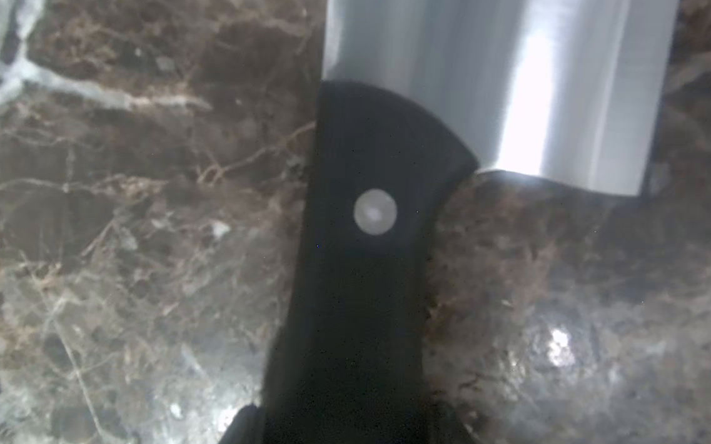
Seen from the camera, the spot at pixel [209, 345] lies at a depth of 0.099 m.
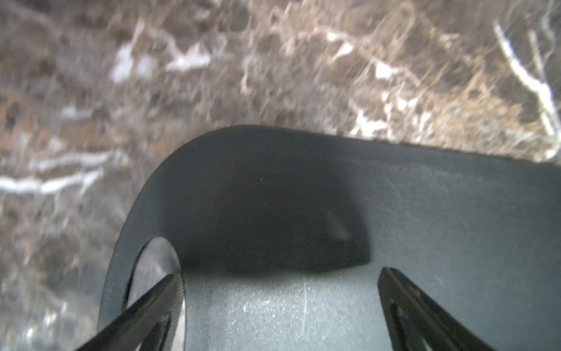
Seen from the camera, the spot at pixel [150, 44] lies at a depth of 0.088 m.
